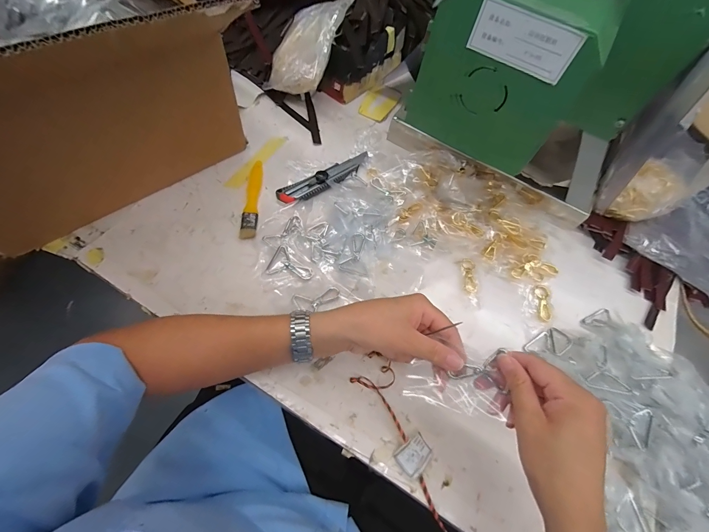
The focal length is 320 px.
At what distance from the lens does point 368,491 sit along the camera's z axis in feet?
1.374

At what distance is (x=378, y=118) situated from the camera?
2.038ft

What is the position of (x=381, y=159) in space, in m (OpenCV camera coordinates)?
(0.047, -0.188, 0.562)

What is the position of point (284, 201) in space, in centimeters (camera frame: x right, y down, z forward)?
(-11.0, -10.2, 50.0)

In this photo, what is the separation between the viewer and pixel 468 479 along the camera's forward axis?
0.372m

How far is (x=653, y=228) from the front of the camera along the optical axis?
53.0cm

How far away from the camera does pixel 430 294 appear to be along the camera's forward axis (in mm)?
473

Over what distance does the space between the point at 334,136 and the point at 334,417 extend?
18.61 inches

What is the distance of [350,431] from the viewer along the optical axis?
379 mm

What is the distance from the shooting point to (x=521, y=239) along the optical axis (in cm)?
51.5

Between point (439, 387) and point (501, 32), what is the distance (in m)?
0.346

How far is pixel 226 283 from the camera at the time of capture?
0.442 meters

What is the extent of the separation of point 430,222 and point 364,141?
0.207 m

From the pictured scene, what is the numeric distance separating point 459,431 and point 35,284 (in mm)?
1465

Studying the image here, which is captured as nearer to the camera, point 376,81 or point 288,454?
point 288,454

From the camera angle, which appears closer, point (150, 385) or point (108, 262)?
point (150, 385)

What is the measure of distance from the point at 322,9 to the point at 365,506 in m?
0.795

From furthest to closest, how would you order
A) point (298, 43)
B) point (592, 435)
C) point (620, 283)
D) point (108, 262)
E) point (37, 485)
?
point (298, 43)
point (620, 283)
point (108, 262)
point (592, 435)
point (37, 485)

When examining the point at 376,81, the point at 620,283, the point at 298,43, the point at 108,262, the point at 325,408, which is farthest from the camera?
the point at 376,81

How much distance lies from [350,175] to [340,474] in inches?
17.73

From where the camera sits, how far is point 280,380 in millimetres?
394

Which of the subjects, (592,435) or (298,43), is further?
(298,43)

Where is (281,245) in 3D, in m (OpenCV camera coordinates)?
(-0.107, -0.030, 0.467)
